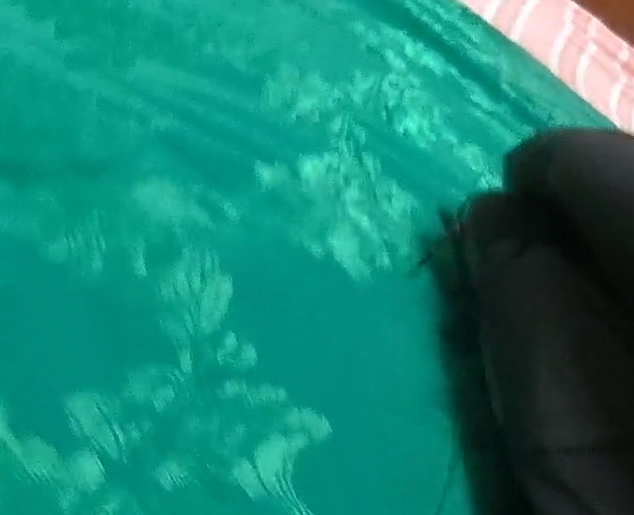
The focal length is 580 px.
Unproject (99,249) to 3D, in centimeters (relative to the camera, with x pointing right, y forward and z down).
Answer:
(-8.4, 21.4, -0.6)

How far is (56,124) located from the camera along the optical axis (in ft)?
0.832

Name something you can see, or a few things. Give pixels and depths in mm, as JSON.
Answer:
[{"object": "bed", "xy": [12, 240], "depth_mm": 197}]

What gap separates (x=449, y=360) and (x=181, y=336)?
0.420 ft

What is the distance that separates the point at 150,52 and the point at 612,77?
1377mm

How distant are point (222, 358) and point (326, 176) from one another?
152 millimetres

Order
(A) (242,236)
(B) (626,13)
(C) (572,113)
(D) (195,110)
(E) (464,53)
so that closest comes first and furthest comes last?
(A) (242,236)
(D) (195,110)
(E) (464,53)
(C) (572,113)
(B) (626,13)

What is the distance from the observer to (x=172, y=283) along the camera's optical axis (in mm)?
220

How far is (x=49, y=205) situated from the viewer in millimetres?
217

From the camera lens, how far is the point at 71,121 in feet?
0.853

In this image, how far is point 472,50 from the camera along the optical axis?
2.409 ft

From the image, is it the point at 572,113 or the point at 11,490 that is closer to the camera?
the point at 11,490

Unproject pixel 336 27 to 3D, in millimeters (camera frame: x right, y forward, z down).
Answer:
(15, 526, -222)

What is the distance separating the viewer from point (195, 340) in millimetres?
206

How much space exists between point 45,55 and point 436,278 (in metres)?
0.252

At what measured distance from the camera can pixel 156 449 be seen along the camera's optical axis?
0.552 feet

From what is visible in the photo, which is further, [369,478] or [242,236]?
[242,236]

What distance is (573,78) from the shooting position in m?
1.239
